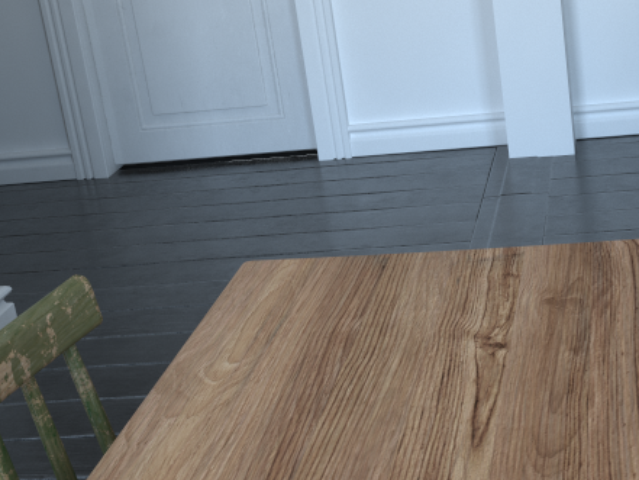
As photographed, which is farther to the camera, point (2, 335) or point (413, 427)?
point (2, 335)

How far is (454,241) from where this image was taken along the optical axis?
364 centimetres

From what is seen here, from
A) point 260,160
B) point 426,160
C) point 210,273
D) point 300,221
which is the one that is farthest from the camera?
point 260,160

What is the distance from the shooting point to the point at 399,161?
448cm

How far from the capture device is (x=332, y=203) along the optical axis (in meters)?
4.13

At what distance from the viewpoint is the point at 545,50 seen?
13.6ft

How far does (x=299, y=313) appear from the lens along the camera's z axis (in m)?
1.41

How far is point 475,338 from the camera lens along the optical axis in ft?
4.20

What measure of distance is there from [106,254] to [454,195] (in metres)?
1.08

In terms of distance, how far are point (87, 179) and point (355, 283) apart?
11.5 feet

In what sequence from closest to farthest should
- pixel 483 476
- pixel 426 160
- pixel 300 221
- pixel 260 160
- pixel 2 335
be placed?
pixel 483 476 < pixel 2 335 < pixel 300 221 < pixel 426 160 < pixel 260 160

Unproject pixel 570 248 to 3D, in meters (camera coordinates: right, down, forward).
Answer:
(0.29, 0.01, 1.47)

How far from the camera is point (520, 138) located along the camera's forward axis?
4268mm

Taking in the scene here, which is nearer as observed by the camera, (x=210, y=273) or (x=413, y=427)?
(x=413, y=427)

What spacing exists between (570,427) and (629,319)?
0.22 meters

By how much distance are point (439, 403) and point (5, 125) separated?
3.96 m

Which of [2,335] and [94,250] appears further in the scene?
[94,250]

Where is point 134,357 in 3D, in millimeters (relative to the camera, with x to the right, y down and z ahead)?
(-445, 283, 3207)

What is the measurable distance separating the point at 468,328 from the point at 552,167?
2.93m

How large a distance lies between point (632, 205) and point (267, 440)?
8.97 ft

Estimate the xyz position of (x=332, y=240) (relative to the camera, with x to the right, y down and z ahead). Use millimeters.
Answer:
(41, -1, 3799)

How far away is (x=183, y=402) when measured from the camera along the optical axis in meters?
1.24

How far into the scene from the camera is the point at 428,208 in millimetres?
3945
